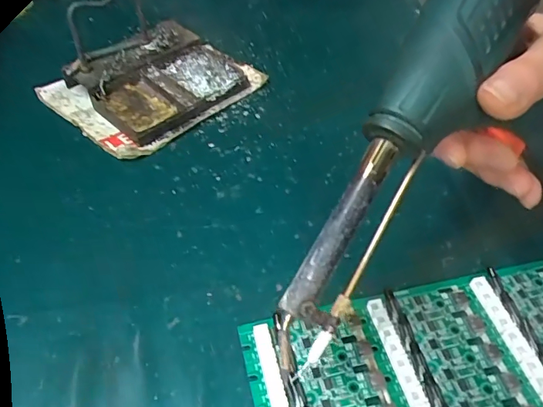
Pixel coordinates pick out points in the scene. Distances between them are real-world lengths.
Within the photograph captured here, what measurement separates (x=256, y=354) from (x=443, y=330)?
0.100 m

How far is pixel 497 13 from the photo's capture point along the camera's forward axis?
7.35 inches

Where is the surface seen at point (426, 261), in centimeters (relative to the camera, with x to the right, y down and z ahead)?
(9.3, 3.5, 27.6)

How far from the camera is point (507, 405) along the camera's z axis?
0.219 m

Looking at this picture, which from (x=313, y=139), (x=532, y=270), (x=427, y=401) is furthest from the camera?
(x=313, y=139)

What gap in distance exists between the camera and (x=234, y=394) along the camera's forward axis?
0.222 meters

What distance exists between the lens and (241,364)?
23.2cm

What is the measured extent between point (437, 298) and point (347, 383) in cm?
7.3

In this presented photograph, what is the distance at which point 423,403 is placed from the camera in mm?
213

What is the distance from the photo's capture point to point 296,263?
0.907 ft

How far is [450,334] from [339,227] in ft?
0.342

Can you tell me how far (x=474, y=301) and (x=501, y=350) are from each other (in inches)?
1.14

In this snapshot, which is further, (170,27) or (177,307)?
(170,27)

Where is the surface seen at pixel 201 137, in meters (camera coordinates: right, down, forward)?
(-0.053, -0.050, 0.349)

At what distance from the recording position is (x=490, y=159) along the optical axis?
21.9cm

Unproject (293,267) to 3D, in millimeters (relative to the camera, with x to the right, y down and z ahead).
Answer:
(13, 38, 274)

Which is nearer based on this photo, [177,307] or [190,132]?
[177,307]

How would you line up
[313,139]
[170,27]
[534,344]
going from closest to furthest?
1. [534,344]
2. [313,139]
3. [170,27]

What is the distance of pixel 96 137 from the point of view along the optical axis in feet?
1.120

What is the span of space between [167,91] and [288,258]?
181mm

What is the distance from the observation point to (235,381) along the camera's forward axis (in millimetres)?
226

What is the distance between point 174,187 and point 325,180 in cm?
10.4

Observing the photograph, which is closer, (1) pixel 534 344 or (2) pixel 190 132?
(1) pixel 534 344
